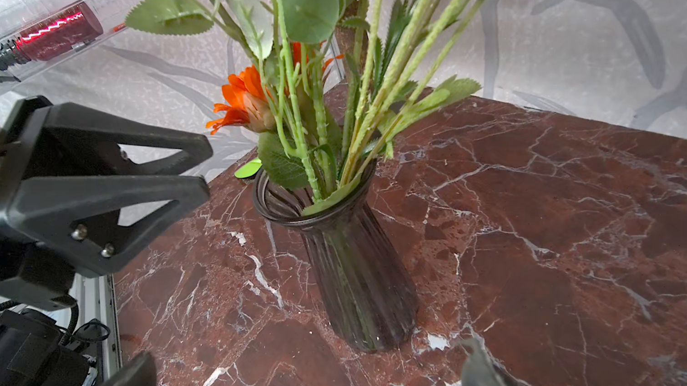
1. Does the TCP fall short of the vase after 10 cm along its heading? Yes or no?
Yes.
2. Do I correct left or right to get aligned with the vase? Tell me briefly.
The vase? right.
